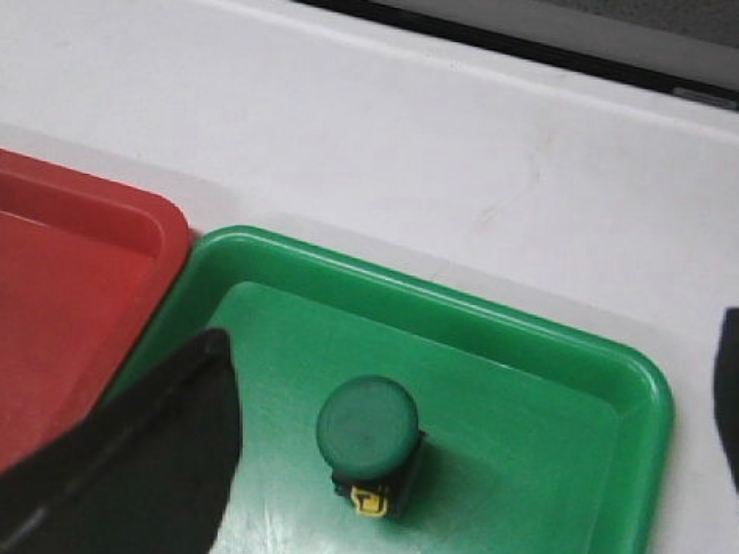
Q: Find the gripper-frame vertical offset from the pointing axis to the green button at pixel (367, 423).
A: Move 5 inches down.
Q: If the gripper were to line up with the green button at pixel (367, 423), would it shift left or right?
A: My answer: left.
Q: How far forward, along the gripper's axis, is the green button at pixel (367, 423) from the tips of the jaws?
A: About 5 inches.
